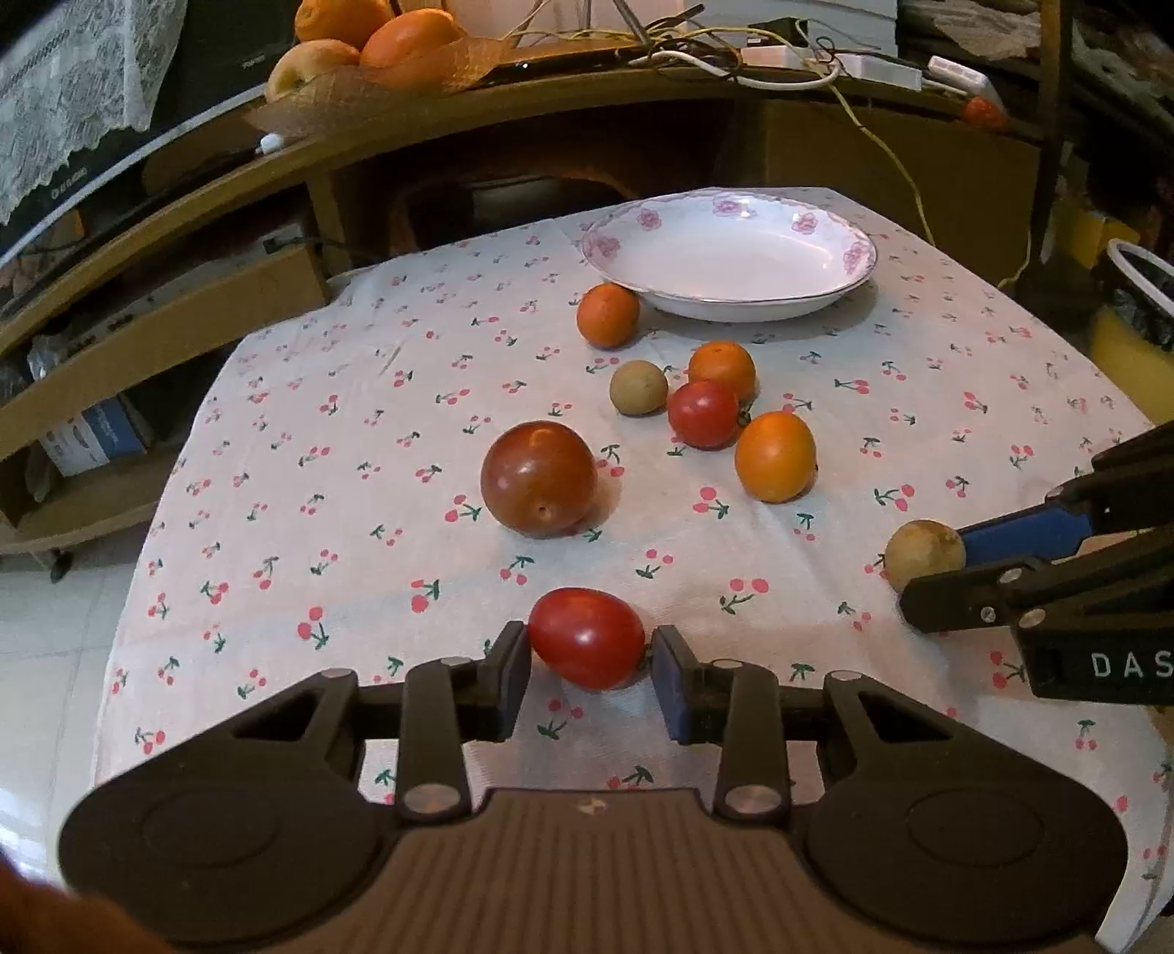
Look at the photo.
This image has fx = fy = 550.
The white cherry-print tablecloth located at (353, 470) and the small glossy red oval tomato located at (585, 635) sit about 15.9 cm from each other.
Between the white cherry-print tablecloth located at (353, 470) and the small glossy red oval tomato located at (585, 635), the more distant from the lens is the white cherry-print tablecloth.
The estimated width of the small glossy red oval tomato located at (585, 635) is 3.6 cm.
